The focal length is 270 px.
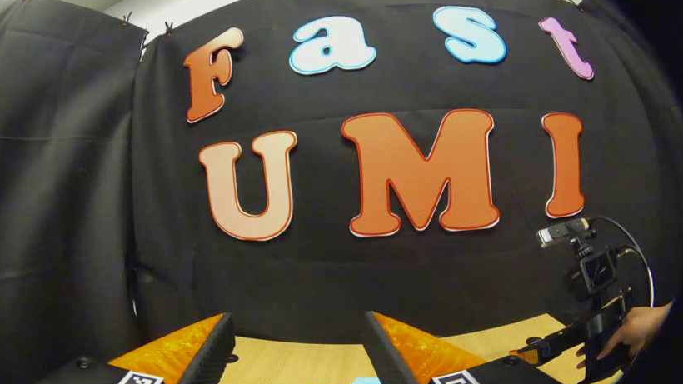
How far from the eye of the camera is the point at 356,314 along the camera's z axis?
653mm

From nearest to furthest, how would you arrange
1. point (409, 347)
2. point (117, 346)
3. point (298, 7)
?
point (409, 347)
point (117, 346)
point (298, 7)

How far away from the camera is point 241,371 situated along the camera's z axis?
0.513m

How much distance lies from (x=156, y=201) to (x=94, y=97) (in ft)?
1.686

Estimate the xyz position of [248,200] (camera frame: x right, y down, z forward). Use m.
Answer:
(-0.252, 0.025, 0.693)

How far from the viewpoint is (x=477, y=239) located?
598 mm

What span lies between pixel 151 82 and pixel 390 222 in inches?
39.77

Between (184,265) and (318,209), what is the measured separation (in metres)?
0.487

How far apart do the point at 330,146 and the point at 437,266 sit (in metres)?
0.432

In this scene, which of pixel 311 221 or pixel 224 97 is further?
pixel 224 97

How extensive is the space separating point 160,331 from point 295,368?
1.588 ft

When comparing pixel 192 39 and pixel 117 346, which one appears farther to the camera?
pixel 192 39

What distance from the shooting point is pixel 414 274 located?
2.038 ft

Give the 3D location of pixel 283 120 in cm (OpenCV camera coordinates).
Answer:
(-15.0, -22.0, 67.8)

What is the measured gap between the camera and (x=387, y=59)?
62.5cm

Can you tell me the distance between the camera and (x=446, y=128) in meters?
0.594

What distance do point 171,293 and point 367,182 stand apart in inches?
28.15

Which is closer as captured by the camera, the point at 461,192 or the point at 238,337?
the point at 461,192

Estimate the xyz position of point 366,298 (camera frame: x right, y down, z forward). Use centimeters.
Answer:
(7.3, 31.4, 64.6)

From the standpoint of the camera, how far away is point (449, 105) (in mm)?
598

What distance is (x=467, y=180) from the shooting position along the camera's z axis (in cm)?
58.8

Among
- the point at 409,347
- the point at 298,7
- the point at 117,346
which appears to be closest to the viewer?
the point at 409,347

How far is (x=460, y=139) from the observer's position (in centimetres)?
59.0
